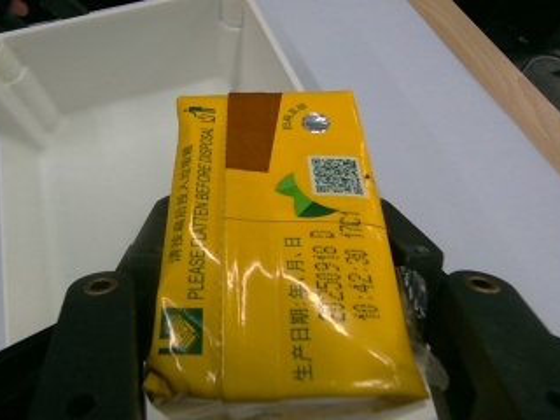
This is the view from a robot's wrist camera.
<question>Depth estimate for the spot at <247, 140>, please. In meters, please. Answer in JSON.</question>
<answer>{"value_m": 0.087}</answer>
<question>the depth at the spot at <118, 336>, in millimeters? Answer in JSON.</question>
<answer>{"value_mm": 56}</answer>
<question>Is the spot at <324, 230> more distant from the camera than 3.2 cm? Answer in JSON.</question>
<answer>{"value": true}</answer>
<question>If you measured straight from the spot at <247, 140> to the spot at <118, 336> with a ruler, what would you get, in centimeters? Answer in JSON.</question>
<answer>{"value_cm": 5.0}</answer>
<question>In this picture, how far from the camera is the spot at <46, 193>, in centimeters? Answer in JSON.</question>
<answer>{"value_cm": 27.1}</answer>
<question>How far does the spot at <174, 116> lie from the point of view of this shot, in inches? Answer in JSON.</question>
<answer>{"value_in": 12.3}</answer>
